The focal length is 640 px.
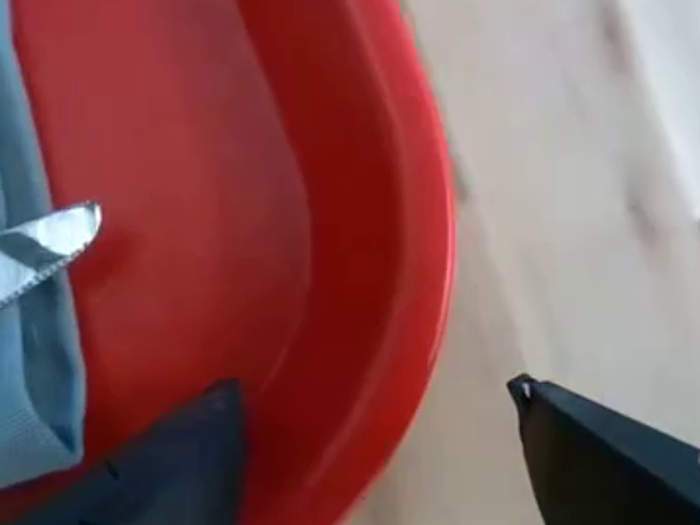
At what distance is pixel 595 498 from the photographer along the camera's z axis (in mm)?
81

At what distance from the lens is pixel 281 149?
119 millimetres

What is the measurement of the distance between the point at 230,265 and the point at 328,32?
0.144 feet

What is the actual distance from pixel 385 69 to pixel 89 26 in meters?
0.055

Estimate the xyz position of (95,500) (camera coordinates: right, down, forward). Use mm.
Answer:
(-26, 24, 63)

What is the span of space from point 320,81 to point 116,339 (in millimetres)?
58

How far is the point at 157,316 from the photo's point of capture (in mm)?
112

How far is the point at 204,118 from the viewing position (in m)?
0.117

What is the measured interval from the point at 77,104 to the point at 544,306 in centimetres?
9.6

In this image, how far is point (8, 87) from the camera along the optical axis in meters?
0.111

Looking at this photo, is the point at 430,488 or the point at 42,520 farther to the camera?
the point at 430,488

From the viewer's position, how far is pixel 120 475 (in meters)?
0.069

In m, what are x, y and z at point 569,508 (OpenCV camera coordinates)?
(0.031, 0.034, 0.088)

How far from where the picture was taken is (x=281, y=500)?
0.099 metres

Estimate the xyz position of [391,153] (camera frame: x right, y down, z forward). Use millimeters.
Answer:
(7, -18, 107)

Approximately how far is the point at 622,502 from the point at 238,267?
7.2 centimetres

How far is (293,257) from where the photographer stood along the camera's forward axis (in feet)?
0.383

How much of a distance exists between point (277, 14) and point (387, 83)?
1.02 inches

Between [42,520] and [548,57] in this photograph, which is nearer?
[42,520]

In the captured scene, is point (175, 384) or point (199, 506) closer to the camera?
point (199, 506)

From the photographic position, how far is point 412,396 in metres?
0.103
